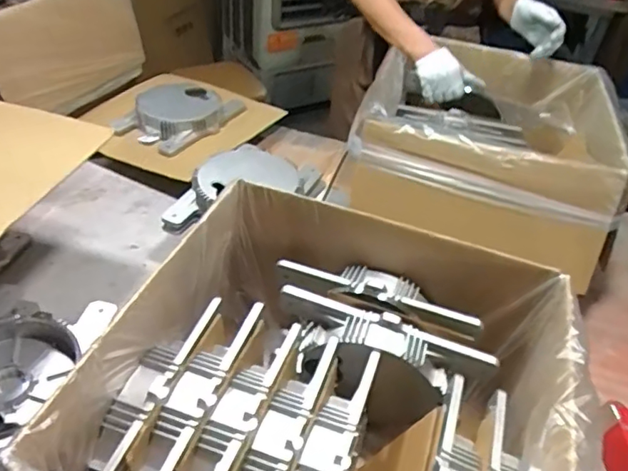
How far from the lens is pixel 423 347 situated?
637 millimetres

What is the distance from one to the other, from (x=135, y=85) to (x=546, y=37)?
95.8 centimetres

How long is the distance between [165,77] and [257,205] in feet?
2.721

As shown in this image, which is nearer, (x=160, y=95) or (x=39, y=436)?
(x=39, y=436)

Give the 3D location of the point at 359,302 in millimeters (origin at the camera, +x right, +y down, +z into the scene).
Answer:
(56, 84, 675)

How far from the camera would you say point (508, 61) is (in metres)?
1.171

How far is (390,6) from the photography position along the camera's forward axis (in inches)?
42.62

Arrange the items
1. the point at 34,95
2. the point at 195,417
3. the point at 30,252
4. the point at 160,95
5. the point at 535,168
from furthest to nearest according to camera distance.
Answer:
the point at 160,95 → the point at 34,95 → the point at 30,252 → the point at 535,168 → the point at 195,417

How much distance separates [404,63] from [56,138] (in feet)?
2.225

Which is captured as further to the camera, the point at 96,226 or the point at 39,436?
the point at 96,226

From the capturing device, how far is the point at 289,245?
75.2 cm

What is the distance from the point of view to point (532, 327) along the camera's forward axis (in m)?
0.651

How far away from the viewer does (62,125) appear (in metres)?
0.815

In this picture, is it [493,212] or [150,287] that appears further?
[493,212]

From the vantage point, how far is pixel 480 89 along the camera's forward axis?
113.8 cm

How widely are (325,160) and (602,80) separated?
0.644 metres

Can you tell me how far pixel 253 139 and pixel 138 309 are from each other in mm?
745

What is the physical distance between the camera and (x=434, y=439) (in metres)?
0.555

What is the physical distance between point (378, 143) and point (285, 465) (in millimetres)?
527

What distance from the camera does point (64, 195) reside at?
1.068 m

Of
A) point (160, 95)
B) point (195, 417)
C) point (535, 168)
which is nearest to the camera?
point (195, 417)

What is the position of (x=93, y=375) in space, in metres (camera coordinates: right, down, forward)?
(-0.199, 0.126, 0.496)

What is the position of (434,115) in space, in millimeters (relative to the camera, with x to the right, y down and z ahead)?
(244, -242, 1092)
